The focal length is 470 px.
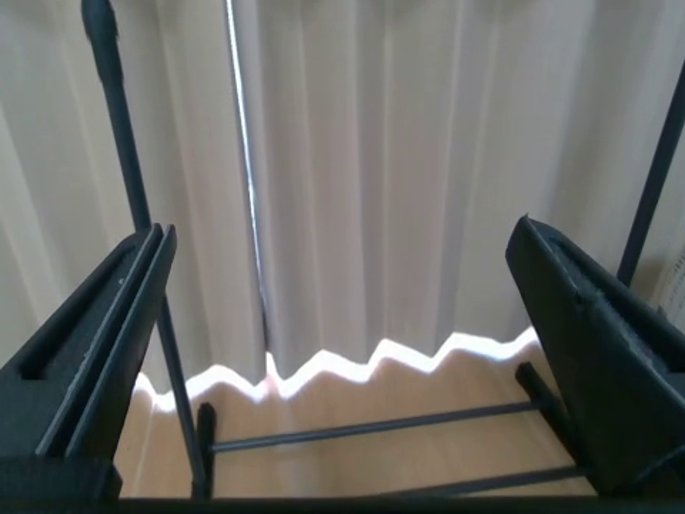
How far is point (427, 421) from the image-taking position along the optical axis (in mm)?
1010

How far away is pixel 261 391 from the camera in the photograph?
1.092m

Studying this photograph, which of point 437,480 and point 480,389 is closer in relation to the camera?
point 437,480

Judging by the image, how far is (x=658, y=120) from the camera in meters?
0.949

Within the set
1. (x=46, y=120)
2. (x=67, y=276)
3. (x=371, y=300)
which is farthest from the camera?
(x=371, y=300)

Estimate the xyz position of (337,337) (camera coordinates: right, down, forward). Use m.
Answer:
(-0.016, 0.189, 1.110)

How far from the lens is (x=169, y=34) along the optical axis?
74.3 cm

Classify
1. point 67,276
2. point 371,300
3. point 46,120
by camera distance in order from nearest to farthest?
point 46,120, point 67,276, point 371,300

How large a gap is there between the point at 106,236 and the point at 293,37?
0.516 m

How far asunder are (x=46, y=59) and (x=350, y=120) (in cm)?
50.6

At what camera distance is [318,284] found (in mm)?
1035

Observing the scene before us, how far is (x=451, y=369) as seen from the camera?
1.161 metres

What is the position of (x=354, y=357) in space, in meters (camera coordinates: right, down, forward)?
(0.025, 0.239, 1.129)

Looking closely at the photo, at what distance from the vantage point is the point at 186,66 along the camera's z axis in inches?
29.98

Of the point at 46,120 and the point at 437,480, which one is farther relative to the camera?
the point at 437,480

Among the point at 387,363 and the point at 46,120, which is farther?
the point at 387,363

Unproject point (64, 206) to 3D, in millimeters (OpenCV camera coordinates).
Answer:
(-517, -95, 832)

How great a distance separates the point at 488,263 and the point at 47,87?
92.3 centimetres

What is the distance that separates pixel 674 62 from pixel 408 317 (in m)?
0.702

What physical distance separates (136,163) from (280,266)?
45.3 centimetres

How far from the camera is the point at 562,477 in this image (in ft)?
2.930

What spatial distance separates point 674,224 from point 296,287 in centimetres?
85.0

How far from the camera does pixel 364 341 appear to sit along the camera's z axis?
110.3cm
